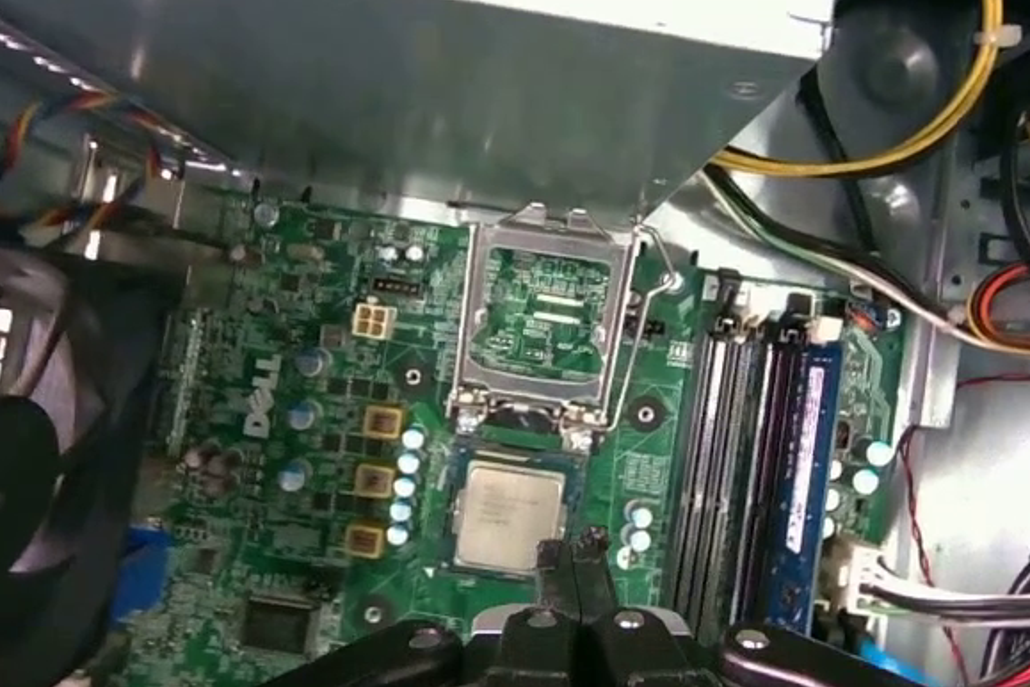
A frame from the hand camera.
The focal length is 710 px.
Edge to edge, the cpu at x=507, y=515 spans 0.03 meters.
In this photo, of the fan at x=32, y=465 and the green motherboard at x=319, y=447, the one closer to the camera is the fan.
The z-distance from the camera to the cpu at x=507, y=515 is 0.22 meters.
